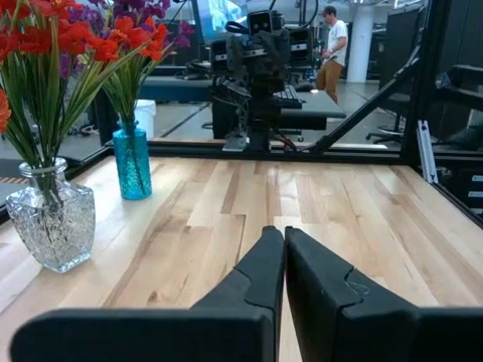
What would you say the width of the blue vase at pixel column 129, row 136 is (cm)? Roughly 5.0 cm.
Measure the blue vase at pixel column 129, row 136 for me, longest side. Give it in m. Estimated 0.132 m.
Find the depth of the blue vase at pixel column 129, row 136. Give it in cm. It's roughly 53.6 cm from the lens.
